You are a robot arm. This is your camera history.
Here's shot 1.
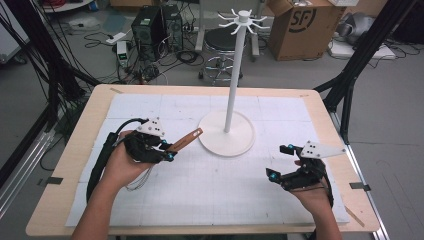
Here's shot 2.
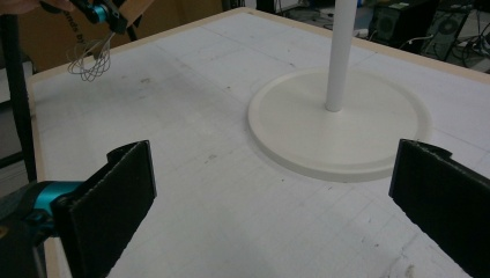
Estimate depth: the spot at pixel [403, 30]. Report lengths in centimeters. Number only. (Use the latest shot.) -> 143.6
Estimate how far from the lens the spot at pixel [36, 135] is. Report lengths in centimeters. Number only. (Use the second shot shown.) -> 34.7
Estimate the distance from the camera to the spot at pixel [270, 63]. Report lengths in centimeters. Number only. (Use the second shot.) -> 43.3
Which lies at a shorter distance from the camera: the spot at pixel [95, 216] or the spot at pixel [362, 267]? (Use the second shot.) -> spot at pixel [95, 216]
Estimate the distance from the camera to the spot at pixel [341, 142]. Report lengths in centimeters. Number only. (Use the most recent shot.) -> 25.9
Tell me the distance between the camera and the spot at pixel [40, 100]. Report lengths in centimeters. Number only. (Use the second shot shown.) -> 42.2
